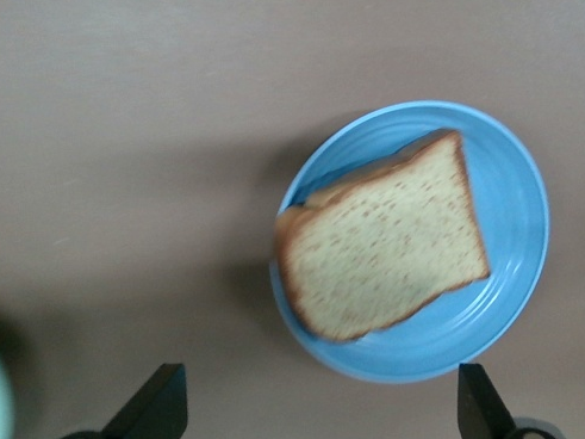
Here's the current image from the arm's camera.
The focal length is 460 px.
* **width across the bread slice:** 13.8 cm
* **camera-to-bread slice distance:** 29.4 cm
